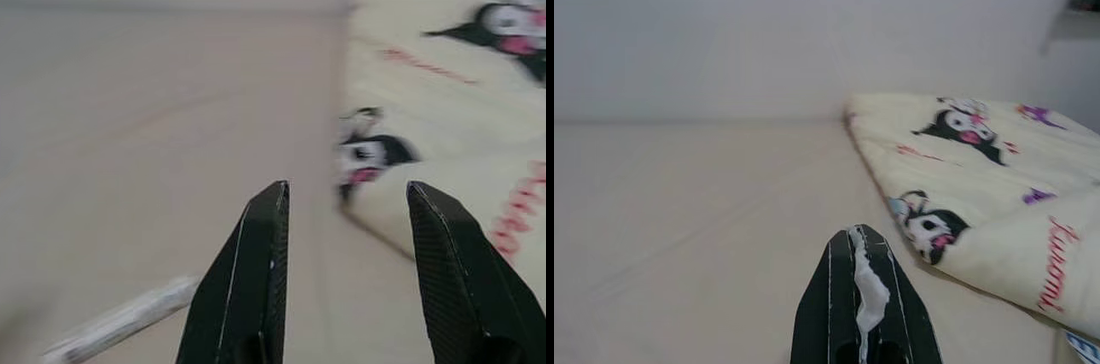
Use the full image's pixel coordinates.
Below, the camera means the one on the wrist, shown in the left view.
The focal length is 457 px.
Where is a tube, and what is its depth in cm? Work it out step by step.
Location: (123, 322)
Edge pixels: (115, 312), (128, 337)
Size in pixels = √((128 - 115)² + (337 - 312)²) = 28 px
Real size ≈ 2.7 cm
Depth = focal length · real size / size in pixels = 457 · 2.7 / 28 = 44.1 cm
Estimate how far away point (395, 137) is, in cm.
53.7
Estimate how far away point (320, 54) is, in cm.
80.7
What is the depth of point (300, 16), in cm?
89.5
